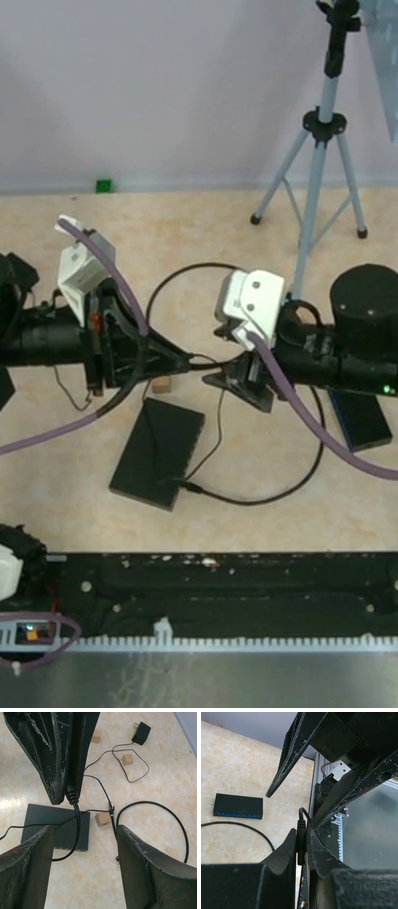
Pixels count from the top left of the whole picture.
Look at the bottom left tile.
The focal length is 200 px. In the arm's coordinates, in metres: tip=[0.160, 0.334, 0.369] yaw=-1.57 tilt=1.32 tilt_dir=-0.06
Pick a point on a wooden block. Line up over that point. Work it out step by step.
Wooden block: at (102, 819)
Spot straight below the gripper: (49, 872)
Gap right in the picture ≈ 0.121 m
Gap up in the picture ≈ 0.132 m
Picture right, in the arm's axes = (cos(yaw), sin(yaw)) = (cos(-1.57), sin(-1.57)) = (0.001, -1.000)
Picture up, in the arm's axes = (-sin(yaw), cos(yaw)) = (1.000, 0.001)
Move = gap right × picture right + gap up × picture up = 0.121 × (0.001, -1.000) + 0.132 × (1.000, 0.001) = (0.132, -0.121) m
Goal = tip + move = (0.160, 0.334) + (0.132, -0.121) = (0.292, 0.213) m
Distance to move = √(0.132² + (-0.121)²) = 0.179 m
Lined up before moving (within 0.02 m)? 0.179 ≥ 0.02, so no
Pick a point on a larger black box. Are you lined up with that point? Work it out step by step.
Larger black box: at (48, 818)
Spot straight below the gripper: (49, 872)
Gap right in the picture ≈ -0.018 m
Gap up in the picture ≈ 0.124 m
Picture right, in the arm's axes = (cos(yaw), sin(yaw)) = (cos(-1.57), sin(-1.57)) = (0.001, -1.000)
Picture up, in the arm's axes = (-sin(yaw), cos(yaw)) = (1.000, 0.001)
Move = gap right × picture right + gap up × picture up = -0.018 × (0.001, -1.000) + 0.124 × (1.000, 0.001) = (0.124, 0.018) m
Goal = tip + move = (0.160, 0.334) + (0.124, 0.018) = (0.284, 0.352) m
Distance to move = √(0.124² + 0.018²) = 0.125 m
Lined up (within 0.02 m)? 0.125 ≥ 0.02, so no
